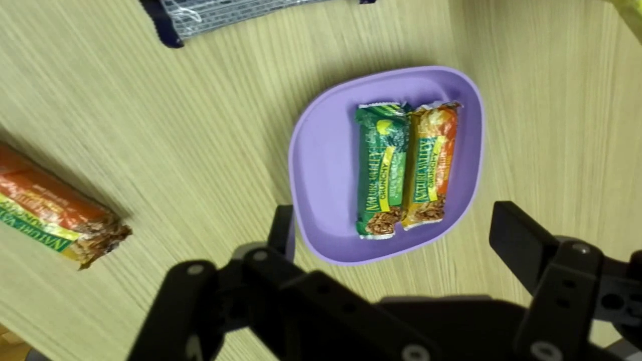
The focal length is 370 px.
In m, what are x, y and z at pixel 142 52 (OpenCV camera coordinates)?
(-0.125, -0.089, 0.255)

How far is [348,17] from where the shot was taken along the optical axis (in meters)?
0.28

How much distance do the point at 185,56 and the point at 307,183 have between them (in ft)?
0.48

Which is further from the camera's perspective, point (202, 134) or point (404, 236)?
point (404, 236)

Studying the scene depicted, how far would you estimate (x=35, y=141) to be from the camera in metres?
0.26

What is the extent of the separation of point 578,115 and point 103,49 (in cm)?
44.9

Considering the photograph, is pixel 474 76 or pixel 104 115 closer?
pixel 104 115

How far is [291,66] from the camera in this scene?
0.947 ft

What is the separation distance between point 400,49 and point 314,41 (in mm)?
75

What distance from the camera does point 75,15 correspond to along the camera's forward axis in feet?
0.77

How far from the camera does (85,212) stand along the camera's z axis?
0.27 meters

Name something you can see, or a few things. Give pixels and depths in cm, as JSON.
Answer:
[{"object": "pale wood-grain table", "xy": [200, 125], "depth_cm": 28.9}, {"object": "shallow round-cornered lilac plastic plate", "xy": [326, 165], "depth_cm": 33.8}, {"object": "orange-and-yellow foil-wrapped oblong granola bar", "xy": [432, 165], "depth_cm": 33.3}, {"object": "green foil-wrapped oblong granola bar", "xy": [382, 170], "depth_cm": 32.5}]

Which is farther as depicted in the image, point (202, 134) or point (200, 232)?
point (200, 232)

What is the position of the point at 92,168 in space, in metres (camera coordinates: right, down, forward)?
(-0.177, -0.009, 0.281)

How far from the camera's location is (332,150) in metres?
0.33

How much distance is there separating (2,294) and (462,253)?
45.7cm

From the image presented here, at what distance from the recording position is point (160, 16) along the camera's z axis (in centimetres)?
23.9

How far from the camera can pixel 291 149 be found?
29.1 cm
